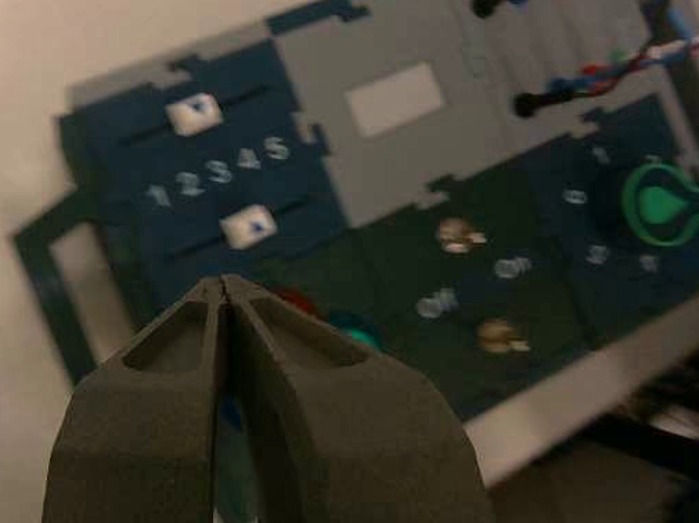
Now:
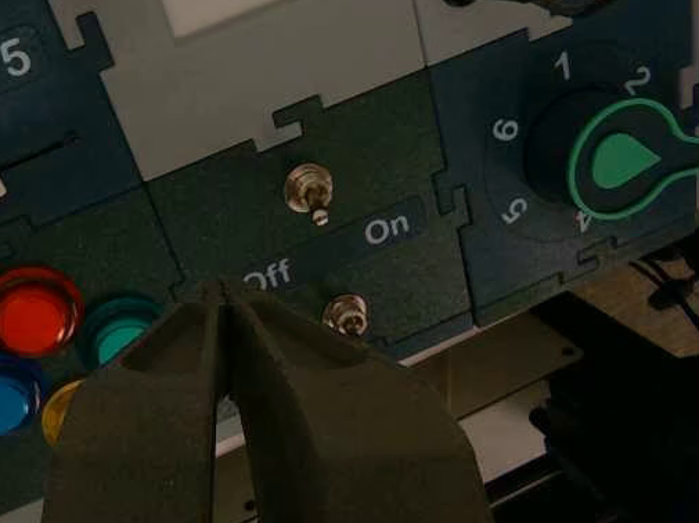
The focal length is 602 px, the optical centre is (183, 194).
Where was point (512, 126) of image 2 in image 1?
[578, 194]
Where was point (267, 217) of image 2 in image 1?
[433, 256]
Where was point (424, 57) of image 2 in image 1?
[512, 149]
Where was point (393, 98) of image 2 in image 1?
[499, 175]
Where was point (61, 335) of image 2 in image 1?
hidden
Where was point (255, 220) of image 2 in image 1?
[424, 258]
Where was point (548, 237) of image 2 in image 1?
[626, 276]
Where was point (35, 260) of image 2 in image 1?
[285, 285]
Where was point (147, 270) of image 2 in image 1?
[357, 294]
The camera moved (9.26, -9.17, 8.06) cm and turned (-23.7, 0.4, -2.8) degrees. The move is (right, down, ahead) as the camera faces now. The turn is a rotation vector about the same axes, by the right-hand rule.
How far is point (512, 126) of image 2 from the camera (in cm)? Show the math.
Same point in image 1: (578, 194)
Lens distortion: small
With the camera's turn undone = (578, 194) rotated by (23.7, -0.4, 2.8) degrees = (611, -48)
Parallax in y = -48 - 126 = -174 px
Pixels from centre = -48 - 194 = -242 px
Depth = (focal length * move down - pixels from centre * move ahead) / parallax = (602 * (-9.17) - (-242) * 8.06) / (-174) = (-5520.34 - (-1950.52)) / (-174) = -3569.82 / (-174) = 20.5 cm
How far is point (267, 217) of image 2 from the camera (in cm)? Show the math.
Same point in image 1: (433, 256)
Lens distortion: small
With the camera's turn undone = (433, 256) rotated by (23.7, -0.4, 2.8) degrees = (441, 14)
Parallax in y = 14 - 217 = -203 px
Pixels from centre = 14 - 194 = -180 px
Depth = (focal length * move down - pixels from centre * move ahead) / parallax = (602 * (-9.17) - (-180) * 8.06) / (-203) = (-5520.34 - (-1450.8)) / (-203) = -4069.54 / (-203) = 20.0 cm
